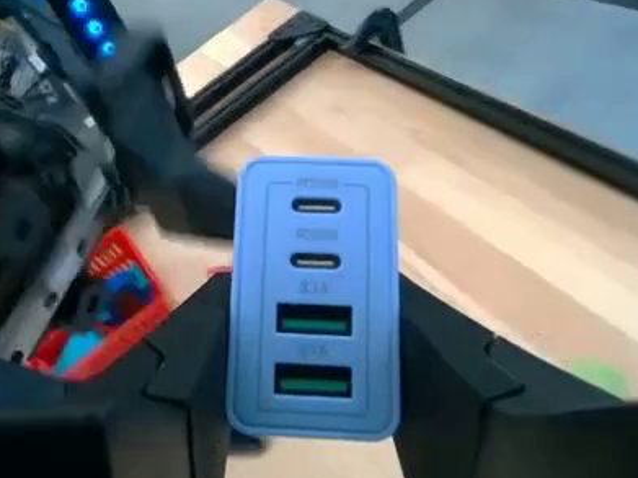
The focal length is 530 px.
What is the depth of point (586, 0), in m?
1.752
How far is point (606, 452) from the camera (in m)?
0.042
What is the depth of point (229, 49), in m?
0.751
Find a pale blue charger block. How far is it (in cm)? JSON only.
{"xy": [315, 299], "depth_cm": 8.5}
